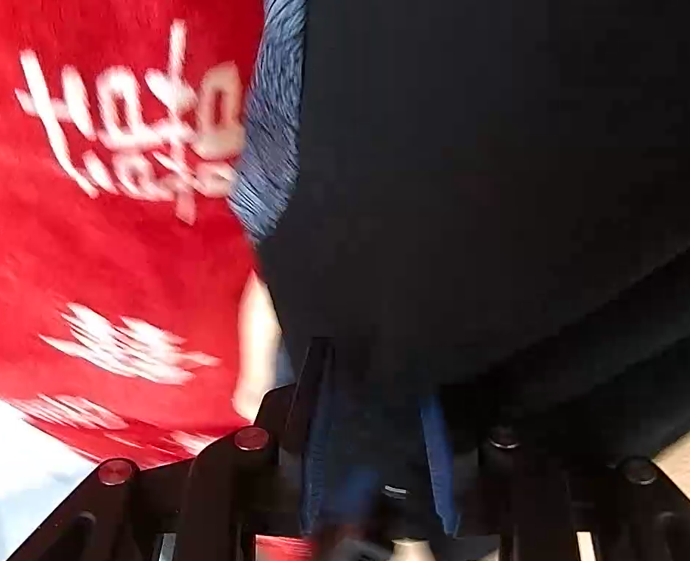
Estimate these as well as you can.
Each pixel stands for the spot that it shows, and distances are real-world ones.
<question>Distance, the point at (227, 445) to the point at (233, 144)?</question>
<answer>23.0 cm or so.</answer>
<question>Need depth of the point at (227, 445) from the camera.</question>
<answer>I'd say 7.9 cm.</answer>
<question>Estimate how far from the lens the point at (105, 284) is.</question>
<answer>About 38.5 cm.</answer>
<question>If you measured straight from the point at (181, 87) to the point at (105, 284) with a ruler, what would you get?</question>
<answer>~23.8 cm</answer>
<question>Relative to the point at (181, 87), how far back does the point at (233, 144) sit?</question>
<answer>Just about 4.9 cm.</answer>
